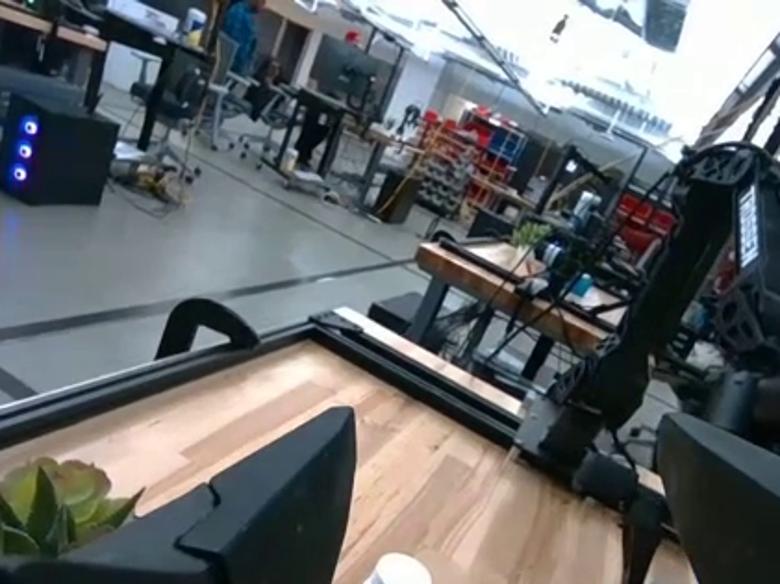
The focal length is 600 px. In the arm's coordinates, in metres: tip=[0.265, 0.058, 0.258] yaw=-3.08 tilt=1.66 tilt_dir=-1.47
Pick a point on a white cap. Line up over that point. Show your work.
White cap: at (402, 581)
Where the gripper would land: below the picture
Gap right in the picture ≈ 0.032 m
Gap up in the picture ≈ 0.209 m
Picture right, in the arm's axes = (cos(yaw), sin(yaw)) = (cos(-3.08), sin(-3.08)) = (-0.998, -0.062)
Picture up, in the arm's axes = (-sin(yaw), cos(yaw)) = (0.062, -0.998)
Move = gap right * picture right + gap up * picture up = 0.032 * (-0.998, -0.062) + 0.209 * (0.062, -0.998) = (-0.019, -0.211) m
Target = tip + move = (0.265, 0.058) + (-0.019, -0.211) = (0.246, -0.153) m
Length of the move = sqrt((-0.019)^2 + (-0.211)^2) = 0.212 m
Lined up before the move (within 0.02 m)? 0.212 >= 0.02, so no
